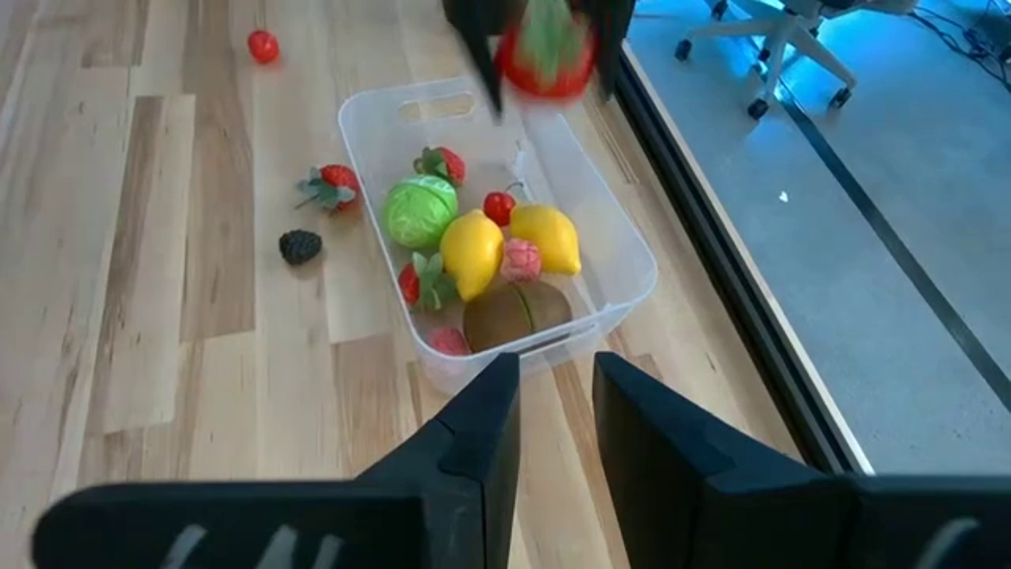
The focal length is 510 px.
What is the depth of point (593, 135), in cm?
44.6
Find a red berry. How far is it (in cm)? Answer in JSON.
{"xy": [264, 49], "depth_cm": 42.8}
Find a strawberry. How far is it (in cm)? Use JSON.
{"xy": [439, 163], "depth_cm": 36.3}
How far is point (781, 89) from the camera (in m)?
1.937
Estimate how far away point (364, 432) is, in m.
0.296
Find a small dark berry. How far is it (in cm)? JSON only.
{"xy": [300, 242], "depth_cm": 33.6}
